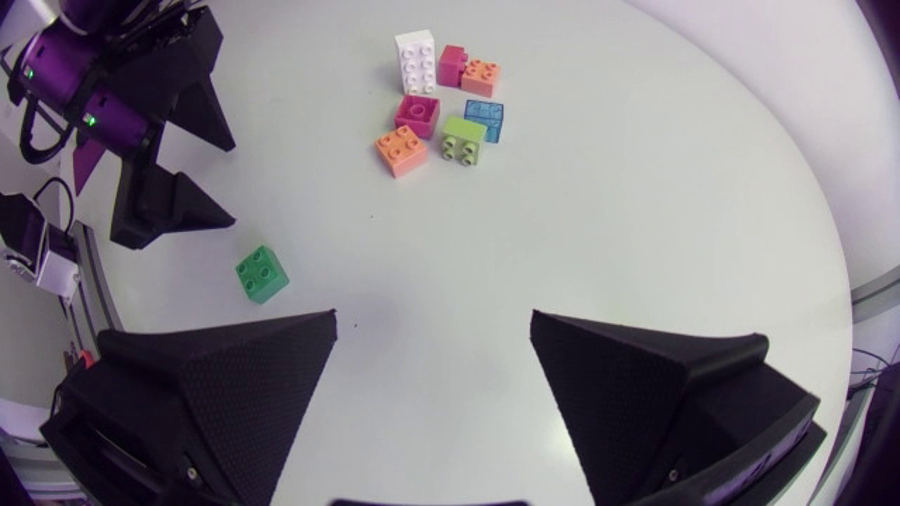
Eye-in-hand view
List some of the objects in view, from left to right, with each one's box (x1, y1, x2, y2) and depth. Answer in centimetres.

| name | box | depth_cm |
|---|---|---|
| green toy block | [236, 246, 290, 304] | 20.6 |
| orange toy block | [374, 125, 428, 179] | 24.1 |
| magenta toy block | [394, 94, 440, 139] | 25.6 |
| white toy block | [395, 30, 436, 94] | 24.0 |
| magenta toy block | [437, 45, 468, 87] | 26.7 |
| green toy block | [442, 117, 487, 166] | 23.4 |
| orange toy block | [461, 59, 501, 97] | 27.4 |
| translucent blue toy block | [464, 100, 503, 143] | 24.3 |

